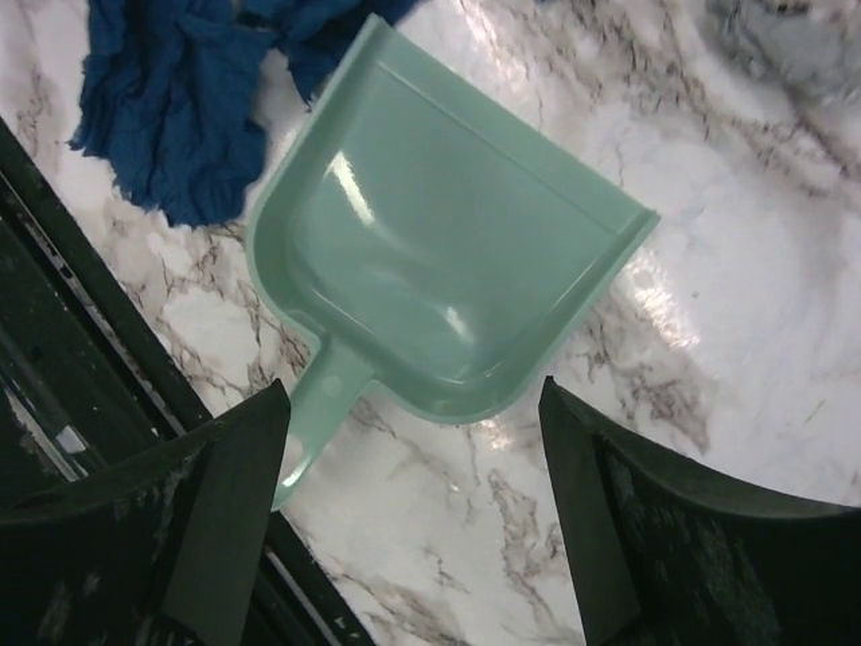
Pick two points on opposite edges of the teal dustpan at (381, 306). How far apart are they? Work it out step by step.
Actual span ≈ 16.8 cm
Edge pixels: (291, 435), (515, 117)
Apparent span = √((515 - 291)² + (435 - 117)²) = 389 px
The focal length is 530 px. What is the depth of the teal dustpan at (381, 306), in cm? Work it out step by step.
Distance from the camera = focal length × actual span / apparent span = 530 × 16.8 / 389 = 22.9 cm
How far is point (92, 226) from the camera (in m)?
0.266
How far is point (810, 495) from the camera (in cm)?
24.1
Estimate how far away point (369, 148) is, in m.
0.234
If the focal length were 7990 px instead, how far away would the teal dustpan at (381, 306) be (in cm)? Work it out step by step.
Distance from the camera = focal length × actual span / apparent span = 7990 × 16.8 / 389 = 345.1 cm
